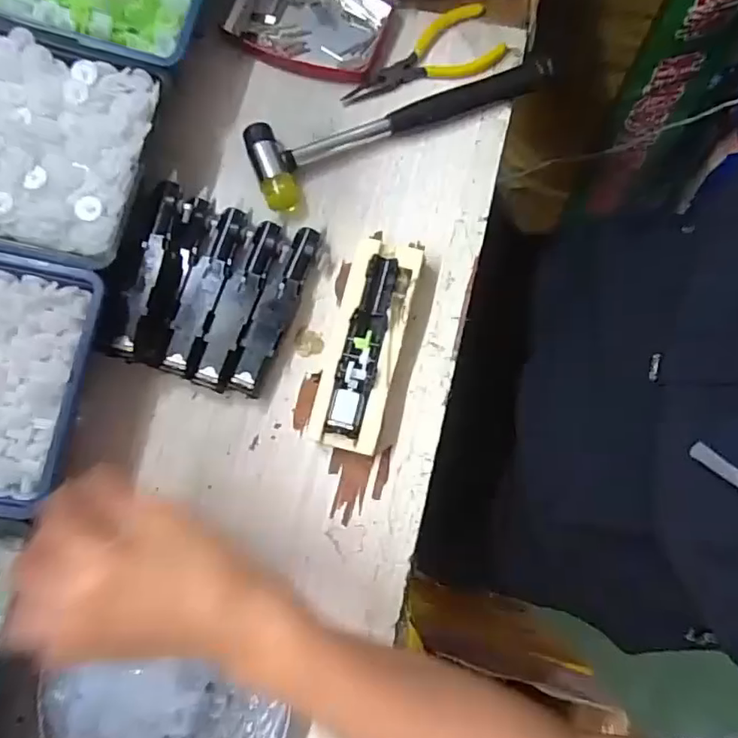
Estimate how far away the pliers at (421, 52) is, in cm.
41.8
